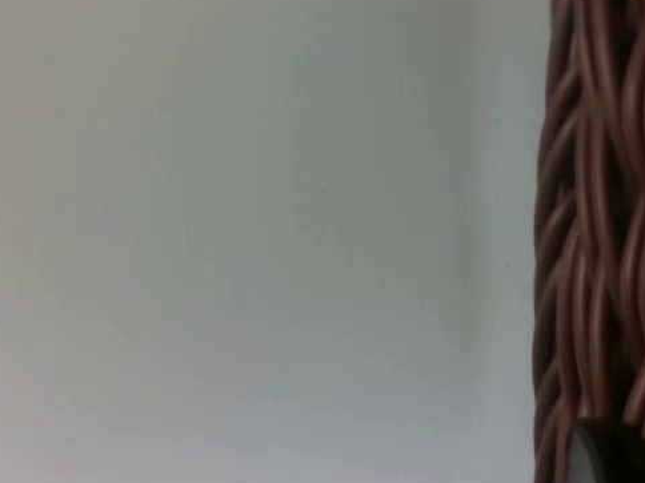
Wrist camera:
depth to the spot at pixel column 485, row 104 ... 37.4 cm
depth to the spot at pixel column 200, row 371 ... 33.1 cm
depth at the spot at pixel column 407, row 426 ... 36.4 cm
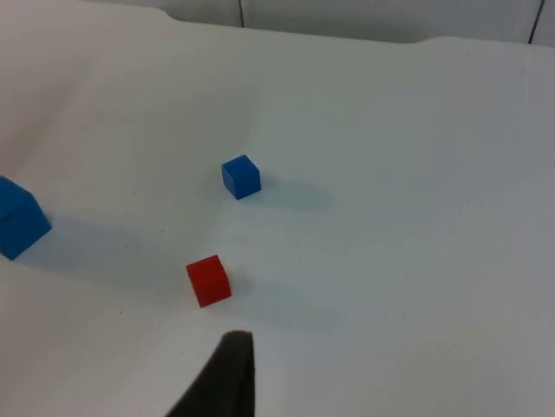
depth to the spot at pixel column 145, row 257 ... 49.9 cm
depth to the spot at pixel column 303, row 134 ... 60.5 cm
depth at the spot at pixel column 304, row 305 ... 45.5 cm
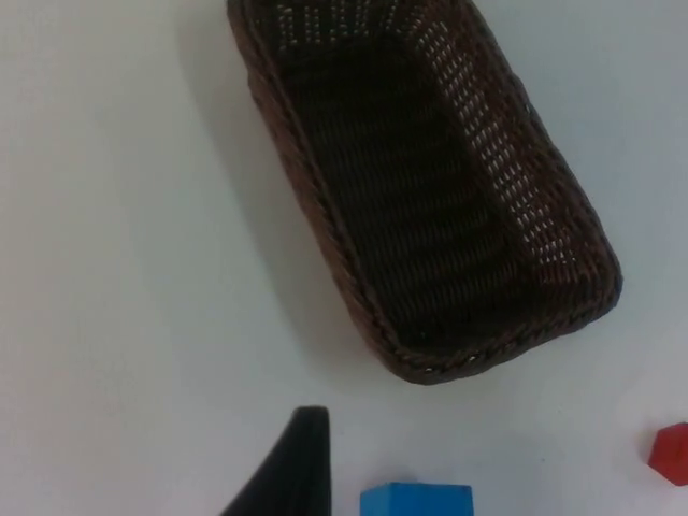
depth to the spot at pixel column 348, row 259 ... 37.9 cm
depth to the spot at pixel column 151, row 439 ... 37.0 cm
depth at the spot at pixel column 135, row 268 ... 40.8 cm
